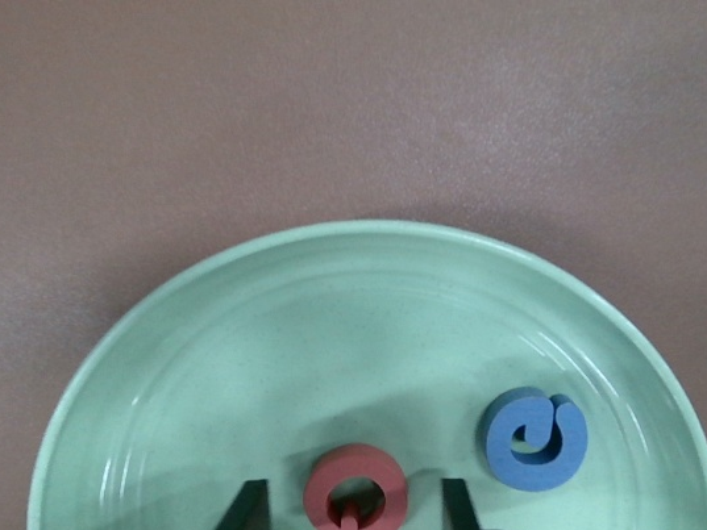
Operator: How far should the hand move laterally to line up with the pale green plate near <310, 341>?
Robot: left 13 mm
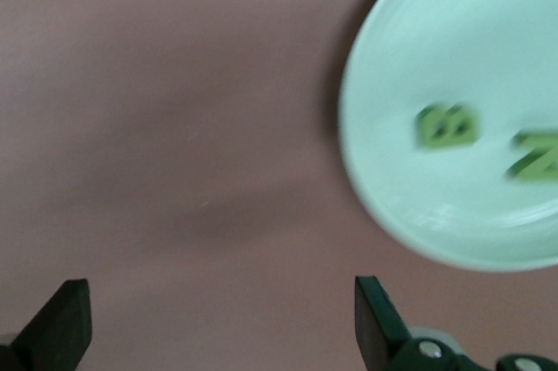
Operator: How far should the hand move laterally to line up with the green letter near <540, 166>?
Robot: right 178 mm
